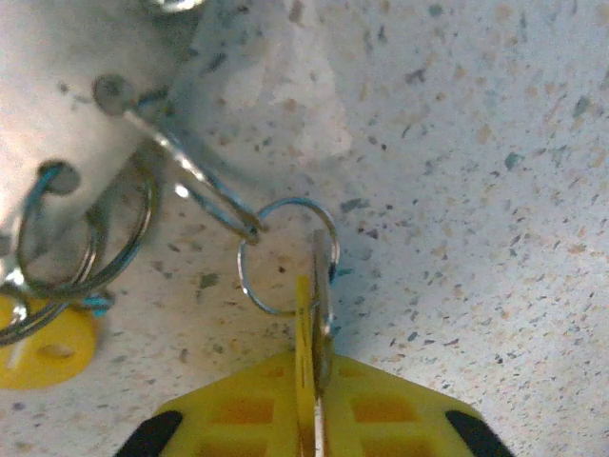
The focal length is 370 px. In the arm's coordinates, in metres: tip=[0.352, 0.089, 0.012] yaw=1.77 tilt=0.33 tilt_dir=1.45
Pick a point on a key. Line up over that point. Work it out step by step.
Key: at (316, 287)
Going straight down, the gripper lands at: (310, 367)
Offset right in the image: about 0.000 m
Offset up in the image: about 0.027 m
Image right, in the arm's axes = (cos(yaw), sin(yaw)) = (cos(1.77), sin(1.77)) = (-0.198, 0.980)
Image up, in the arm's axes = (-sin(yaw), cos(yaw)) = (-0.980, -0.198)
Move = offset right * image right + offset up * image up = 0.000 * (-0.198, 0.980) + 0.027 * (-0.980, -0.198) = (-0.026, -0.005) m
Target = tip + move = (0.352, 0.089) + (-0.026, -0.005) = (0.326, 0.084) m
Length of the move = sqrt((-0.026)^2 + (-0.005)^2) = 0.026 m
Lined up before the move (within 0.02 m)? 0.026 >= 0.02, so no
